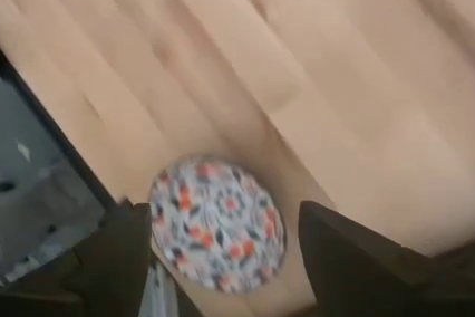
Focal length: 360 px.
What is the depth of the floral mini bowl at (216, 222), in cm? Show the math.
Actual size ≈ 11.5 cm
Opposite edges: (214, 158), (222, 292)
Apparent size = sqrt((222 - 214)^2 + (292 - 158)^2) = 134 px
Depth = focal length * actual size / apparent size = 360 * 11.5 / 134 = 30.9 cm
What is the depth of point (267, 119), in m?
0.307
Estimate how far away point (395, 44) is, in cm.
25.3
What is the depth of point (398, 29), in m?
0.250
